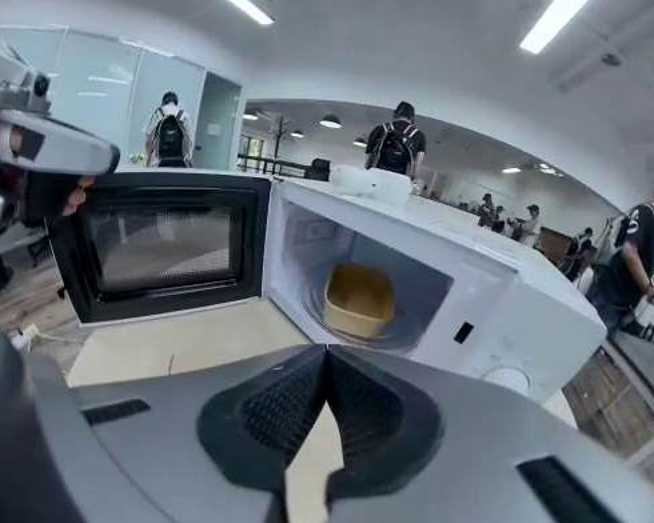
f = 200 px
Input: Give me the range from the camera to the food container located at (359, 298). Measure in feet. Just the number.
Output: 1.4
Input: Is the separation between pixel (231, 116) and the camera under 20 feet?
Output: Yes.
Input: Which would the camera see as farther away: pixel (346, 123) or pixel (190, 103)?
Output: pixel (346, 123)
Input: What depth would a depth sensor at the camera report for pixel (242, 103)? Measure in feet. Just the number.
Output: 10.1
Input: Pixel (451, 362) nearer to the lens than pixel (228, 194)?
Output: Yes.
